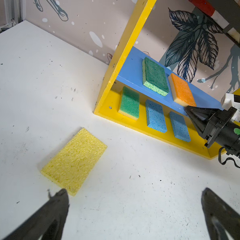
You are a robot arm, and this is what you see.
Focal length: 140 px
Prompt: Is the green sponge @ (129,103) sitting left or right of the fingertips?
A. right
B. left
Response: B

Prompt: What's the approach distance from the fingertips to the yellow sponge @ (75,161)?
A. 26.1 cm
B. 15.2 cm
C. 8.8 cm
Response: B

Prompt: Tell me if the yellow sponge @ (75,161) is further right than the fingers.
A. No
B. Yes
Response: A

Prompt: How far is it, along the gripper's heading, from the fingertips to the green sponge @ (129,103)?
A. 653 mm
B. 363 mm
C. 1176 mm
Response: B

